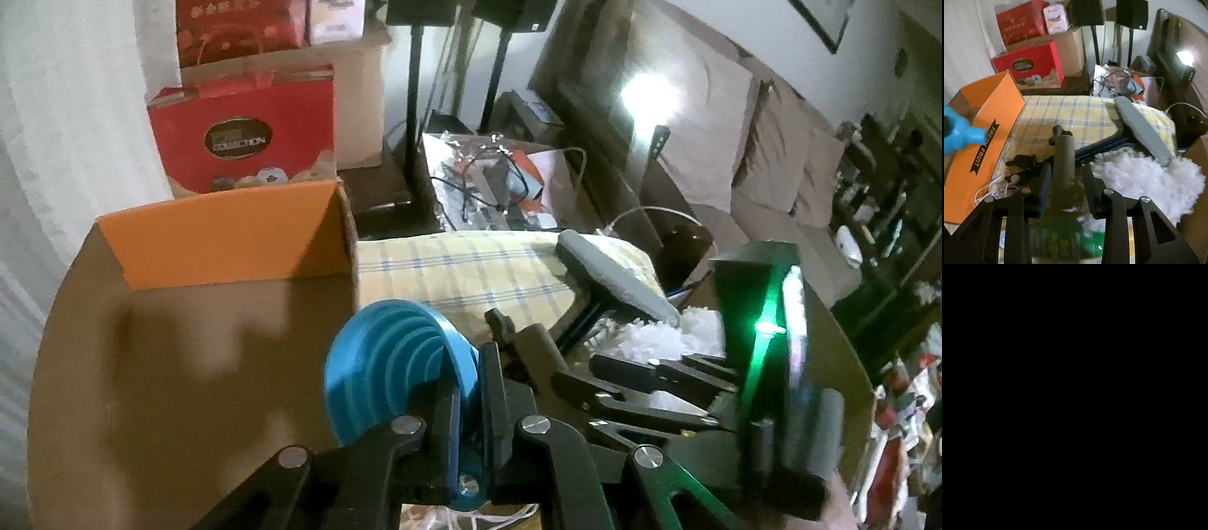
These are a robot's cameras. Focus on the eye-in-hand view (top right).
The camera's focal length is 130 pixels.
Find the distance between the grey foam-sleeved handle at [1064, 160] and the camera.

about 15.4 centimetres

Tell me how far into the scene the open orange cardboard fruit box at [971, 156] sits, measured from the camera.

about 13.0 centimetres

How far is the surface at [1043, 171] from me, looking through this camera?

about 9.9 centimetres

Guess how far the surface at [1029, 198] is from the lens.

about 6.9 centimetres

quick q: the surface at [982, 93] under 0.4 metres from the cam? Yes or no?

yes

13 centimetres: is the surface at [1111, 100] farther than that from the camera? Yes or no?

yes

